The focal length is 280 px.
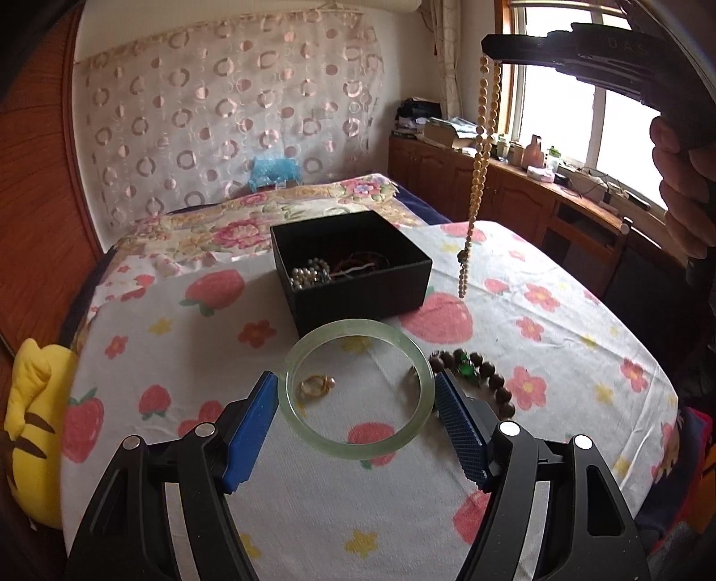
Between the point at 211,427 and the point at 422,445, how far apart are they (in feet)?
0.479

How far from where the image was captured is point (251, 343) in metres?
0.235

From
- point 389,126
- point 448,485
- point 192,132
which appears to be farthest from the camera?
point 389,126

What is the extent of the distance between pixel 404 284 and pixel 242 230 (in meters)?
0.976

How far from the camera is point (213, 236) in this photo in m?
0.993

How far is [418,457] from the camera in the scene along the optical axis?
162mm

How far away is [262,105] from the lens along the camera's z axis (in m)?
1.479

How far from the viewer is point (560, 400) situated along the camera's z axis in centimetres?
18.7

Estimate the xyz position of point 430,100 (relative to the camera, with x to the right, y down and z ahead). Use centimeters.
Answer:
(59.5, -166.6, 174.7)

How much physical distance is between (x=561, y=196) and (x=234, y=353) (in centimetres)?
139.5

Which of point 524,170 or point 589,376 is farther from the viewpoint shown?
point 524,170

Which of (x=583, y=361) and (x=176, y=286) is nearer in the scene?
(x=583, y=361)

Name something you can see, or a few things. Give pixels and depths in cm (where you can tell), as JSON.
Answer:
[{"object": "pale green bangle", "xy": [356, 388]}, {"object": "black box", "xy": [354, 268]}, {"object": "cream bead necklace", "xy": [479, 148]}, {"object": "strawberry-print cloth", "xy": [560, 340], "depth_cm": 24.3}, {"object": "dark bead bracelet", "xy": [486, 378]}, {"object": "gold ring", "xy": [317, 385]}]

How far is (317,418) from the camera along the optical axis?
184 millimetres

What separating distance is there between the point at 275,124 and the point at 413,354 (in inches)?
82.34

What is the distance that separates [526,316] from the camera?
27.0 centimetres

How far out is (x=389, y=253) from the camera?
0.309 metres

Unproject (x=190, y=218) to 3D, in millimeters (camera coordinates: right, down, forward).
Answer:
(-800, -409, 1099)
